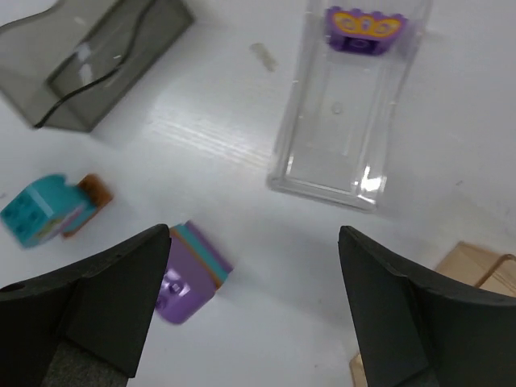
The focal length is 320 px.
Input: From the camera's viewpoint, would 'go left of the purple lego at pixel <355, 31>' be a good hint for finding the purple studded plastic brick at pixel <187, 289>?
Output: yes
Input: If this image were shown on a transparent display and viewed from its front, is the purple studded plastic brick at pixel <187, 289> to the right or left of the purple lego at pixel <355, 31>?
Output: left
